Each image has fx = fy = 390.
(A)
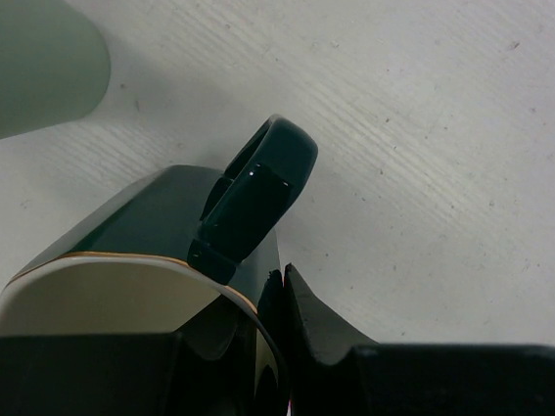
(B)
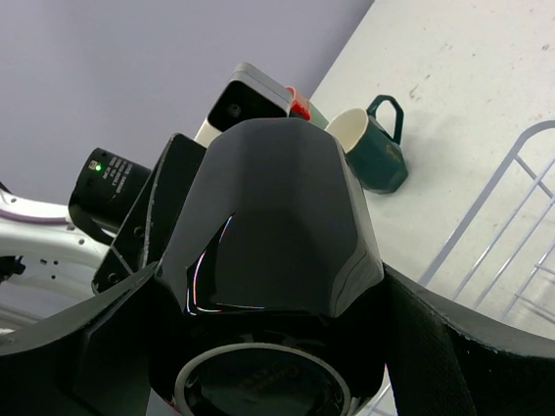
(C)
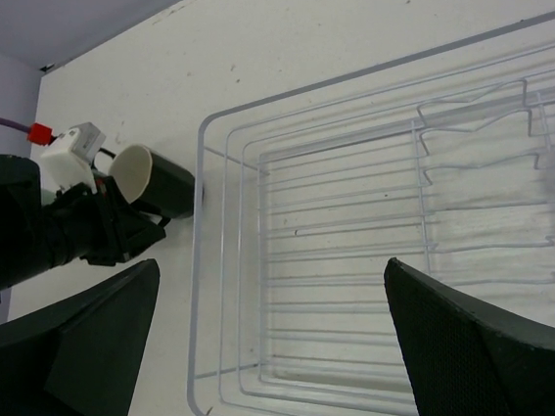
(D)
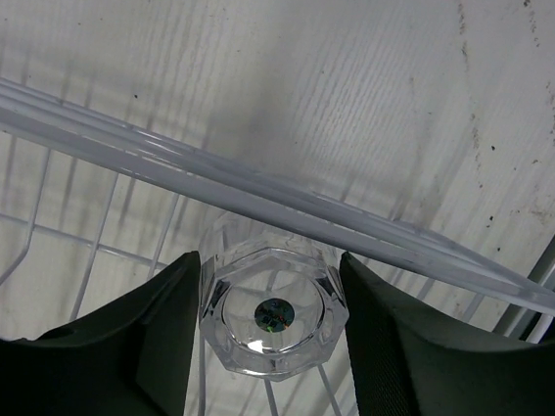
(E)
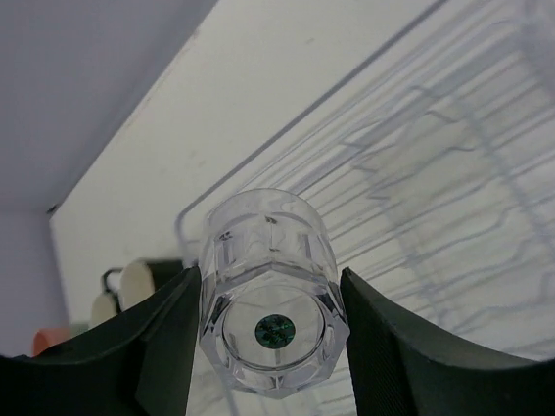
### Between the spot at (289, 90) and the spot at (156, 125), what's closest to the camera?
the spot at (289, 90)

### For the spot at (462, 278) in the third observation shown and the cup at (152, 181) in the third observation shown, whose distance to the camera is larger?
the cup at (152, 181) in the third observation shown

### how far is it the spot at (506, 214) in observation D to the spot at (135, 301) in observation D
209 mm

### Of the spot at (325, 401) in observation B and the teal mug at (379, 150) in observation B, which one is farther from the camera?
the teal mug at (379, 150) in observation B

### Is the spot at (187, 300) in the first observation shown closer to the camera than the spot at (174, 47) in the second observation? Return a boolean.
true

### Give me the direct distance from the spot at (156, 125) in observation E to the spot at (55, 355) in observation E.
717 mm

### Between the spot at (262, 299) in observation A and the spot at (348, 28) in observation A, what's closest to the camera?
the spot at (262, 299) in observation A

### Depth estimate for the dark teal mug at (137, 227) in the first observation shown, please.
101 mm

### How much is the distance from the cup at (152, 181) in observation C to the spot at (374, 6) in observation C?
351 mm

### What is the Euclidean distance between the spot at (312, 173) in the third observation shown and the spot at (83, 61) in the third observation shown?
623 mm

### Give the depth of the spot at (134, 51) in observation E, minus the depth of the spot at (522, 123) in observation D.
479 mm

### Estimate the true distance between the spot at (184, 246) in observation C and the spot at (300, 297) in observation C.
199 mm

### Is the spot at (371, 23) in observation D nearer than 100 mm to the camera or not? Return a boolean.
false

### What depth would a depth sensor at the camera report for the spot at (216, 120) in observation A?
208 mm

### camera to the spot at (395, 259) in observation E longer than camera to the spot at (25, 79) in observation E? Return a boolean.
false

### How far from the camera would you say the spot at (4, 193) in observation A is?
221 mm

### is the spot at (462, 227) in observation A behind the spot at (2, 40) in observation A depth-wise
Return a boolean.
true

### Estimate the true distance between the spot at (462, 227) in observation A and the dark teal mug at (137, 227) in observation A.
185 mm

